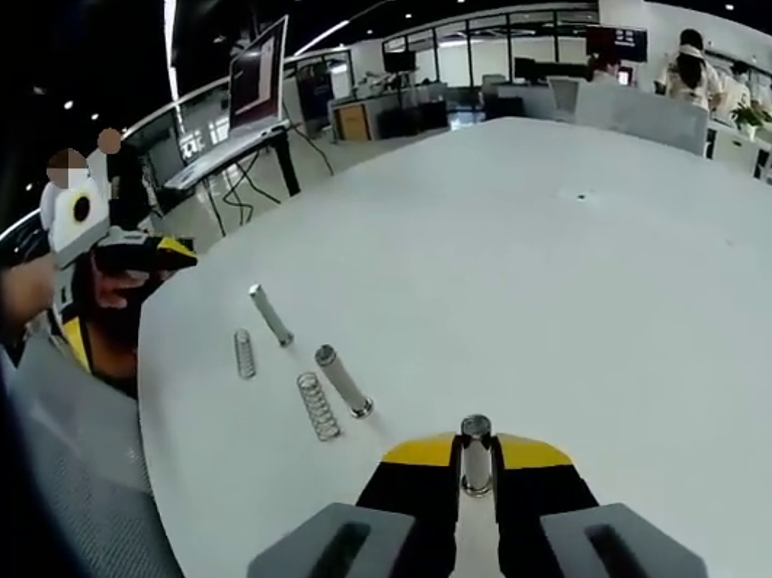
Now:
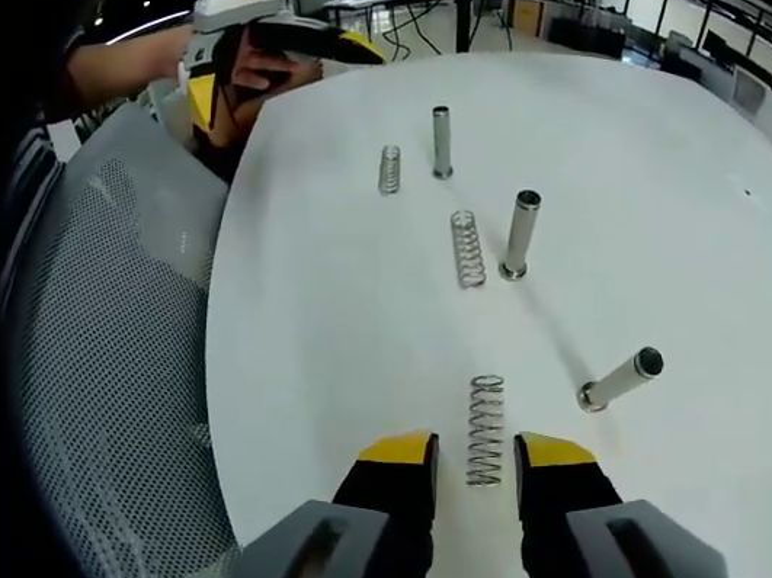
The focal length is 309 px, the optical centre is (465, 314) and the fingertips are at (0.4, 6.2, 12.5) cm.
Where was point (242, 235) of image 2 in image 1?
[159, 456]
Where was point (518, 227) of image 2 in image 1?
[333, 378]
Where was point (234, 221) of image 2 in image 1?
[151, 441]
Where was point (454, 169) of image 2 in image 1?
[292, 333]
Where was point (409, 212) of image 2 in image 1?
[267, 389]
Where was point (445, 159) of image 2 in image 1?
[280, 329]
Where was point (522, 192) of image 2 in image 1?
[318, 351]
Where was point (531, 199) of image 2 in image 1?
[328, 354]
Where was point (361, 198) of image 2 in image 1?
[229, 389]
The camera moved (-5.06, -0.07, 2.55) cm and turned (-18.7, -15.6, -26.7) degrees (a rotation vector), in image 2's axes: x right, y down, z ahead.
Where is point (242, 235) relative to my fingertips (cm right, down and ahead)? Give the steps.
Match in image 1: (159, 456)
Lens distortion: too large to triangulate
Depth ≈ 19.6 cm
Right of the camera ≈ -18.1 cm
Down from the camera ≈ -6.3 cm
From the fingertips = (right, down, depth) - fingertips = (-18.1, -6.3, 19.6) - (0.4, 6.2, 12.5) = (-18.5, -12.5, 7.1) cm
Between the fingers? no
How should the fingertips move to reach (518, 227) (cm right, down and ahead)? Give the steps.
Match in image 1: (333, 378)
Lens distortion: too large to triangulate
Depth ≈ 14.5 cm
Right of the camera ≈ 2.6 cm
Down from the camera ≈ -4.2 cm
From the fingertips = (right, down, depth) - fingertips = (2.6, -4.2, 14.5) - (0.4, 6.2, 12.5) = (2.2, -10.4, 2.0) cm
Between the fingers? no
